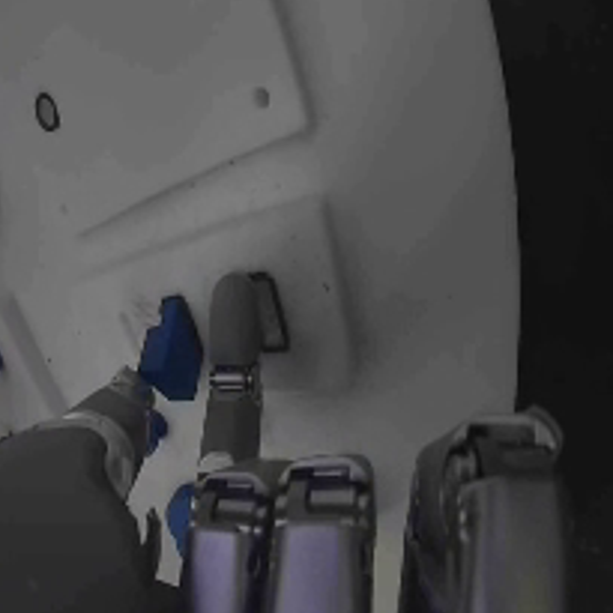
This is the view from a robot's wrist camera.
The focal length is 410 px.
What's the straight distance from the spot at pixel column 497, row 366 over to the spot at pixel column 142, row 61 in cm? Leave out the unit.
12.7

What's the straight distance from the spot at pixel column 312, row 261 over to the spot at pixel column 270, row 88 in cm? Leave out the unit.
4.0

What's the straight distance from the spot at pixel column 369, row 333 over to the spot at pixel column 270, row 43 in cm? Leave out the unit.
7.4

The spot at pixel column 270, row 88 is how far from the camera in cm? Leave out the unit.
10.5

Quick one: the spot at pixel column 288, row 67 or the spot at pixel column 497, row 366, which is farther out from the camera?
spot at pixel column 497, row 366

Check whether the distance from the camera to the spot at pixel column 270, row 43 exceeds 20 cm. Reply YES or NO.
NO

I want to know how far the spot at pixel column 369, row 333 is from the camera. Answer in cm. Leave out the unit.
13.3

